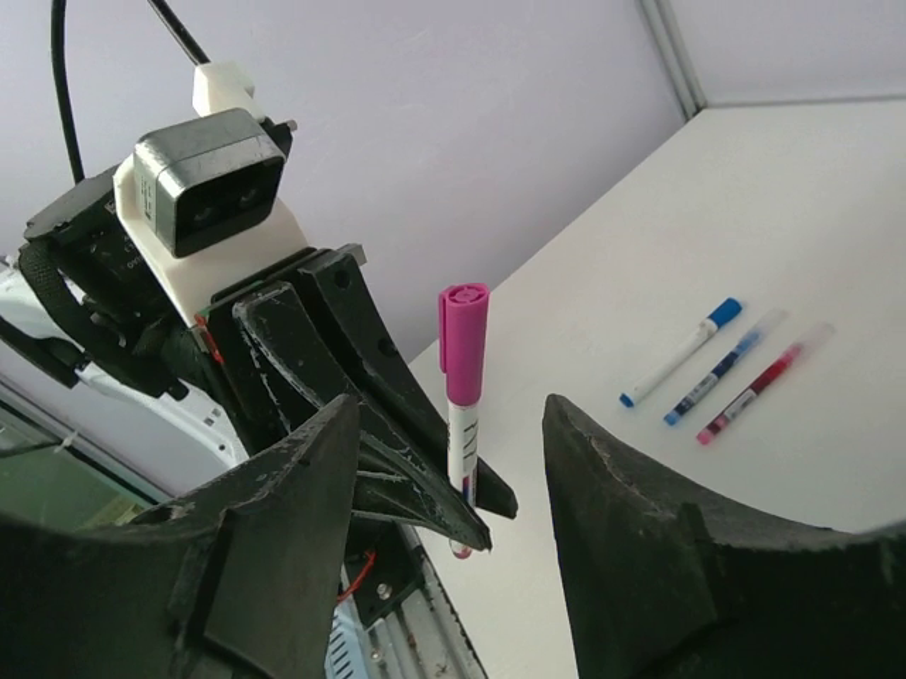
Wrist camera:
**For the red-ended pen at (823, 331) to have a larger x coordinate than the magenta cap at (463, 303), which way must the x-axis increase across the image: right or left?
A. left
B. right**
B

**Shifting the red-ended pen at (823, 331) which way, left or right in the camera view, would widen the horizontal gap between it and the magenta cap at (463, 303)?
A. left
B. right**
B

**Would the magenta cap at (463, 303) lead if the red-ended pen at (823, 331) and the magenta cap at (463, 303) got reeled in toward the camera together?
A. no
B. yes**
B

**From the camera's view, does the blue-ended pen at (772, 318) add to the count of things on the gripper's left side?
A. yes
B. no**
B

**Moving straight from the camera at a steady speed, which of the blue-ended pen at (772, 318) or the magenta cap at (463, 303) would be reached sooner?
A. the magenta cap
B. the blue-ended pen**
A

